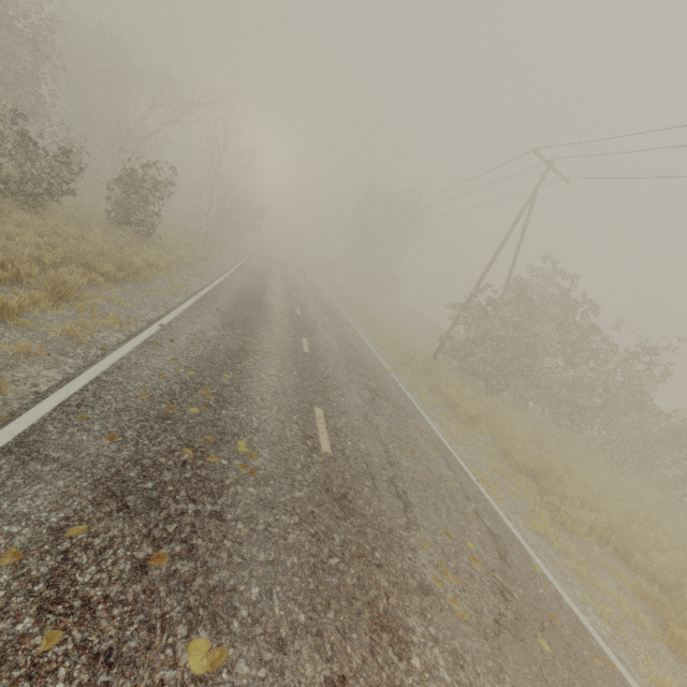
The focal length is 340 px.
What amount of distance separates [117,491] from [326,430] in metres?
3.41

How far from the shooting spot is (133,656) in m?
2.23

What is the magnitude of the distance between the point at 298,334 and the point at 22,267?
7.01 meters

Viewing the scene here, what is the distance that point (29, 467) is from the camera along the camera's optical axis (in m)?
3.20

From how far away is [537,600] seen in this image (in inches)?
177

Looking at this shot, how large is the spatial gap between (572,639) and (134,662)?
4.80 metres

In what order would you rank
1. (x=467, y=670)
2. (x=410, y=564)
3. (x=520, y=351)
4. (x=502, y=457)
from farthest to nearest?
(x=520, y=351) > (x=502, y=457) > (x=410, y=564) > (x=467, y=670)

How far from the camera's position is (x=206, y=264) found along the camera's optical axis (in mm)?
18203

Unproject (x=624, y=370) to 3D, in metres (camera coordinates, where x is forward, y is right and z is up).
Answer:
(14.65, 11.97, -1.17)

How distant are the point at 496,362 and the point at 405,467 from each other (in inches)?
473

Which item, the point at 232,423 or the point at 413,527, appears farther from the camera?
the point at 232,423

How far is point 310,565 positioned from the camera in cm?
342

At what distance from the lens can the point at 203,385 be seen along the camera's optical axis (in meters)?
5.85

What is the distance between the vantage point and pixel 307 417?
634 centimetres

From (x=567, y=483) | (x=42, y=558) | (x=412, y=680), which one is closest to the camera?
(x=42, y=558)

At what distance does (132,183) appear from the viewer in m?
13.7

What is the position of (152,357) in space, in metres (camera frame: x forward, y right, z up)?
(6.09, -3.38, -0.26)

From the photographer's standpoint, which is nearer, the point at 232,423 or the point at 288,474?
the point at 288,474

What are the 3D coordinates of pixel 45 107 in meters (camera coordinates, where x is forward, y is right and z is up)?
(18.16, -15.74, 12.45)

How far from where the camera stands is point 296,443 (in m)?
5.35

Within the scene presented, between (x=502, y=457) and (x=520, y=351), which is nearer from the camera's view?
(x=502, y=457)

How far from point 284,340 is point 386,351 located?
775 cm
